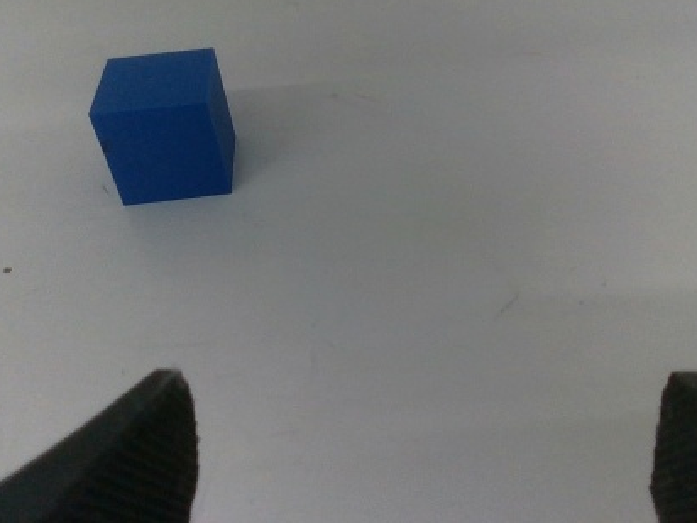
**Question:** how far ahead of the gripper tips is the blue cube along its axis
Roughly is fine. Answer in a sentence.
**Answer:** Moving straight along its axis, the tool tip reaches the level of the blue cube after 0.23 meters.

**Question:** Which direction and how far sideways to align the fingertips with the blue cube? Roughly is fine. Answer in a sentence.
**Answer:** Centering the tool tip on the blue cube calls for a sideways translation of 0.11 meters to the left.

